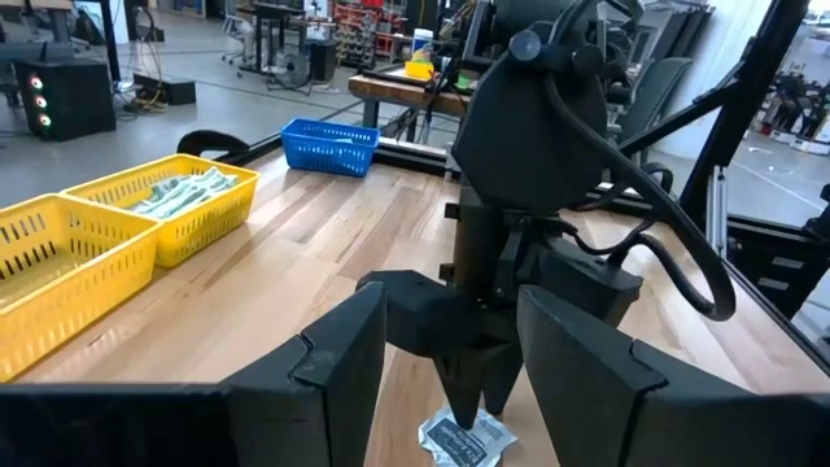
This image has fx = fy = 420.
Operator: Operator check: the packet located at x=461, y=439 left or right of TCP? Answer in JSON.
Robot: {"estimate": "right"}
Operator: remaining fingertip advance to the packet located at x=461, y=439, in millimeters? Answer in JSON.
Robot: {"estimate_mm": 116}
